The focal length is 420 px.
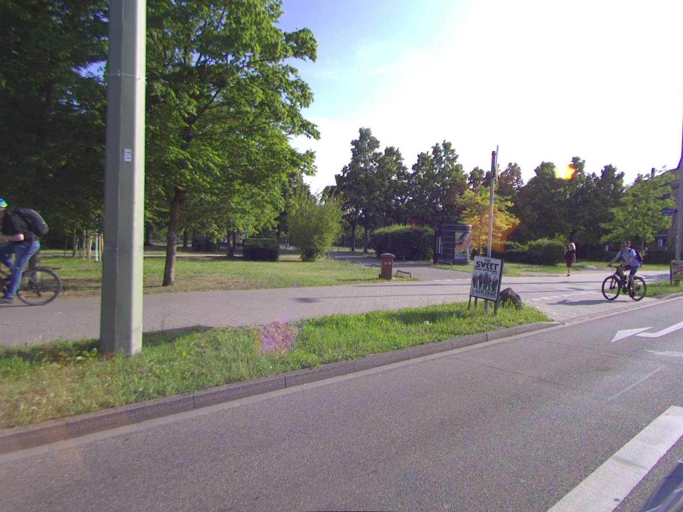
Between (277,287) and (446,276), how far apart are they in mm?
8826

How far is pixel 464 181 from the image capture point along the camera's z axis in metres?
49.0

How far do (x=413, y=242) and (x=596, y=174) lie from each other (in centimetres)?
3602

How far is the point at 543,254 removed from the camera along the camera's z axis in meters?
35.9

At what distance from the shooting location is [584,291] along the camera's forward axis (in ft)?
46.3

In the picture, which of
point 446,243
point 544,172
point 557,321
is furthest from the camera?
point 544,172

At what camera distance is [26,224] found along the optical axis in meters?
7.27

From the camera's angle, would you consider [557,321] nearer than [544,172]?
Yes

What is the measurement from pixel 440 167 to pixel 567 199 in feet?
59.0

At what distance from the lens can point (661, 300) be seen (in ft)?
43.7

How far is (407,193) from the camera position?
54.4 metres

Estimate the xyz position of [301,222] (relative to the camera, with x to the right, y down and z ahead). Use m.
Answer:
(-2.66, -2.20, 28.45)

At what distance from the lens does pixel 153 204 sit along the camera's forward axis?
13.8m

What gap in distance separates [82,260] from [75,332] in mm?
17908

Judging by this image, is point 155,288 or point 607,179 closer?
point 155,288

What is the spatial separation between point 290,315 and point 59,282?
4.23 meters

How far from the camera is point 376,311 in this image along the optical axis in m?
8.02

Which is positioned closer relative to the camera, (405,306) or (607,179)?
(405,306)

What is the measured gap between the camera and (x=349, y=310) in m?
8.43

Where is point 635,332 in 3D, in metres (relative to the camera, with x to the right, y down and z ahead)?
(5.57, 1.38, 7.89)

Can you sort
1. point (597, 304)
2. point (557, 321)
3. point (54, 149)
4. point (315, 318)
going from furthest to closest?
1. point (597, 304)
2. point (557, 321)
3. point (54, 149)
4. point (315, 318)

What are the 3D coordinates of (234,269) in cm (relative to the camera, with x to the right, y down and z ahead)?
(-433, 54, 1722)

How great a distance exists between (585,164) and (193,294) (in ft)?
190
